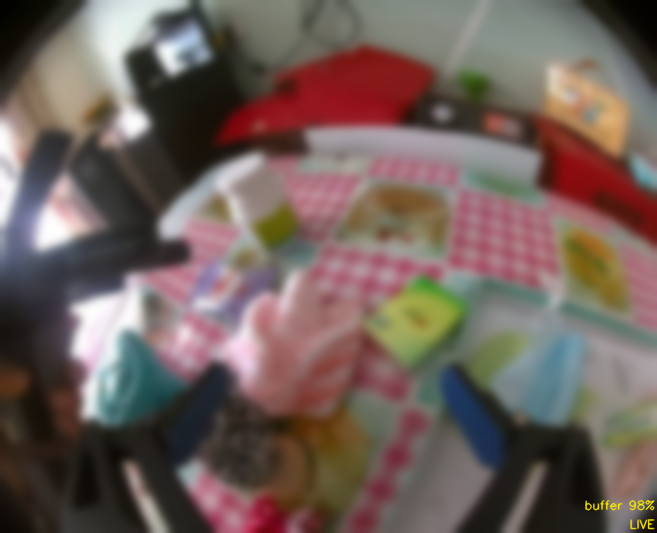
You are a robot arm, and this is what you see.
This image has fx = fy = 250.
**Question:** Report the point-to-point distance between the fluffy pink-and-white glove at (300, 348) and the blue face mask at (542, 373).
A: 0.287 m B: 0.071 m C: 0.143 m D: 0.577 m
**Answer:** C

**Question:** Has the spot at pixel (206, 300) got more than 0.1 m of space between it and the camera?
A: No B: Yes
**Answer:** B

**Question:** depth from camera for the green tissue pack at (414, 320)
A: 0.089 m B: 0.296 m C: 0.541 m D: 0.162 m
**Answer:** D

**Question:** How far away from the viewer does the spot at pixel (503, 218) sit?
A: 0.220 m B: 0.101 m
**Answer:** A

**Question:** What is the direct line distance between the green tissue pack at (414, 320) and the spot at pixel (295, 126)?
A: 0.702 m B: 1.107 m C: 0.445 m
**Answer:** C

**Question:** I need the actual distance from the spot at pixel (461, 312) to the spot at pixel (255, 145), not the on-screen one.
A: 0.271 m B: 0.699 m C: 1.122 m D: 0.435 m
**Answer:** B

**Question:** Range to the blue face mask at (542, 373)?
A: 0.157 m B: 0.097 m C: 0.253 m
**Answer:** B

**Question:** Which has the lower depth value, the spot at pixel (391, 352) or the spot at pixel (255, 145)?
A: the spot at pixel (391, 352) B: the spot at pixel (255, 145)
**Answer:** A

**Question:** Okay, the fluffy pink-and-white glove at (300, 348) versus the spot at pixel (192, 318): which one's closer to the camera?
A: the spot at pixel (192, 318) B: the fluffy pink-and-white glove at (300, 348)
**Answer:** B

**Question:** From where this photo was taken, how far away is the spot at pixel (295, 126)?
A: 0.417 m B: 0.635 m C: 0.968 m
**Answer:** A

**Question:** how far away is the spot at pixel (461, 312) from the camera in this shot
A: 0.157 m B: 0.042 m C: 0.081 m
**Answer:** A

